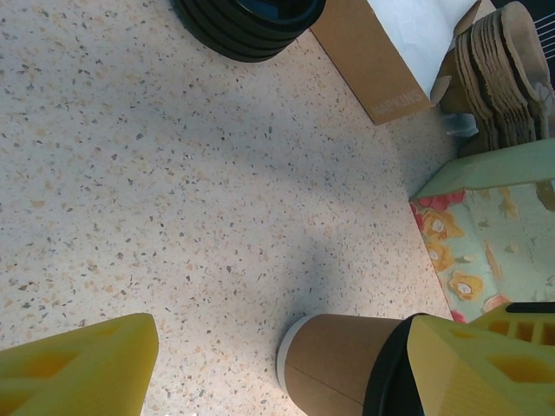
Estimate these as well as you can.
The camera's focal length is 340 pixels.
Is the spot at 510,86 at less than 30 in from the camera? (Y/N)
Y
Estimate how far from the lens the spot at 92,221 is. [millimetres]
173 mm
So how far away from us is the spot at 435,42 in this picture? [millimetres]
330 mm
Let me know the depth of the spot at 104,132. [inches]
7.1 in
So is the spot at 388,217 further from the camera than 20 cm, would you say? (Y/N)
Y
